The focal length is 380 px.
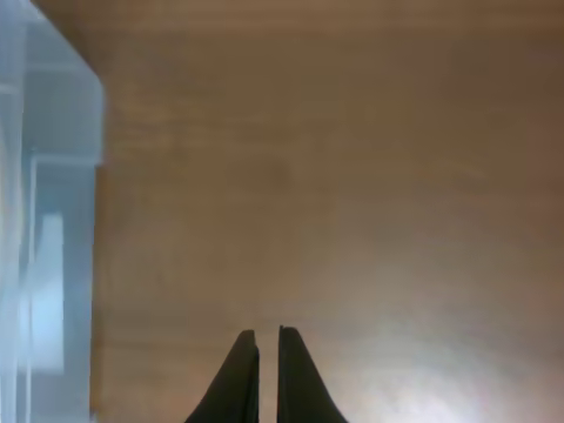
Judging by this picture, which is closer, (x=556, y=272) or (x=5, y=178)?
(x=5, y=178)

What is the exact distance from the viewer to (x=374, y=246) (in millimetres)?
303

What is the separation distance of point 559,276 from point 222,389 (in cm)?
33.6

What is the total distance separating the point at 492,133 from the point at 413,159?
66 millimetres

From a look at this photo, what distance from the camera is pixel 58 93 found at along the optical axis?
10.99 inches

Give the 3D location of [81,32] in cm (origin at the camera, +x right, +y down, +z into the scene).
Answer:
(-15.9, -14.2, 29.1)

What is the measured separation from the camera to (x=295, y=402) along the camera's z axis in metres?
0.062

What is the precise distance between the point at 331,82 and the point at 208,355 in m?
0.235

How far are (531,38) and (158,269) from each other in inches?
13.59

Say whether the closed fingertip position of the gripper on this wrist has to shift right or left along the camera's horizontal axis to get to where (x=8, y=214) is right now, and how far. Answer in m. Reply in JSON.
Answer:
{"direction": "left", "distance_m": 0.115}

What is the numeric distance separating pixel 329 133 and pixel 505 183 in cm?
14.4

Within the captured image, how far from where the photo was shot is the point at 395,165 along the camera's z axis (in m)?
0.304

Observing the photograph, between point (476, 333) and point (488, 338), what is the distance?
0.034ft

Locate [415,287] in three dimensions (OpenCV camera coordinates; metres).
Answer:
(0.104, 0.059, 0.305)

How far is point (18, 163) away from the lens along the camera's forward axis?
0.165m

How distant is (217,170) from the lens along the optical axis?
0.974 feet

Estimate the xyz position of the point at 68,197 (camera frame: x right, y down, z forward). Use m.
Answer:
(-0.166, -0.011, 0.286)

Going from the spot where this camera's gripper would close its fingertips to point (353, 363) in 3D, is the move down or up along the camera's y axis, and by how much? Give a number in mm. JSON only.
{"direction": "down", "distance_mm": 85}

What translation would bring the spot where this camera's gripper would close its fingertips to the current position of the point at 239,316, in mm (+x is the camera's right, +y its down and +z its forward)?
(-28, 48, 204)

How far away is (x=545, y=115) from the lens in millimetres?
309

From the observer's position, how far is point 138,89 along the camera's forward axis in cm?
29.3

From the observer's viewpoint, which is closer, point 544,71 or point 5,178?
point 5,178

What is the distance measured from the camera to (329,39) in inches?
11.83

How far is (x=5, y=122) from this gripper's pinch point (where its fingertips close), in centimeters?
15.1
